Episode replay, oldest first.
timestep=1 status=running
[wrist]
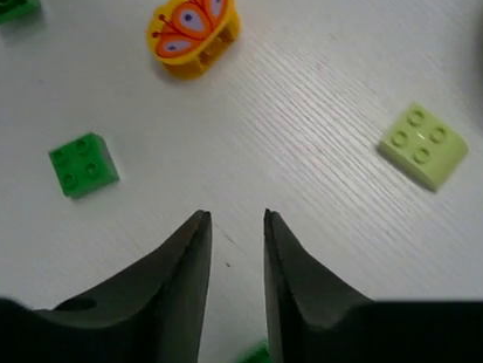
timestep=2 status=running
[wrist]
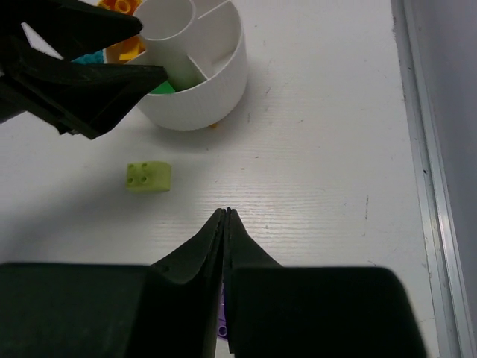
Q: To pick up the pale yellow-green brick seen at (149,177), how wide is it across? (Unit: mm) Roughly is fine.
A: 35 millimetres
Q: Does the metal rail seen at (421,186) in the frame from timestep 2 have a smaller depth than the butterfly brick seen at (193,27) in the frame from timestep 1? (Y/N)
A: N
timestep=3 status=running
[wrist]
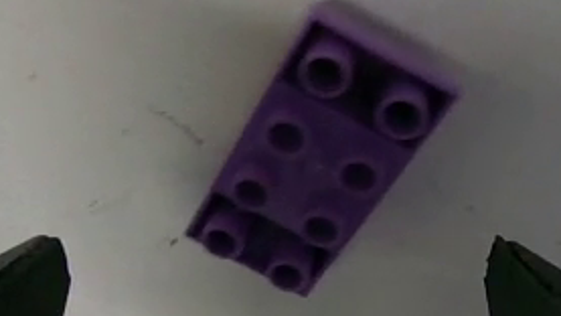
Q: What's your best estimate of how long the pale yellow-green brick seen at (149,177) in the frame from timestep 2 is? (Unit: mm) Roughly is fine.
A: 51 millimetres
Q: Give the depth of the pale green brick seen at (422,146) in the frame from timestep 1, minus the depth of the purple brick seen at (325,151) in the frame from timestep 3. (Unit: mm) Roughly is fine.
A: 116 millimetres
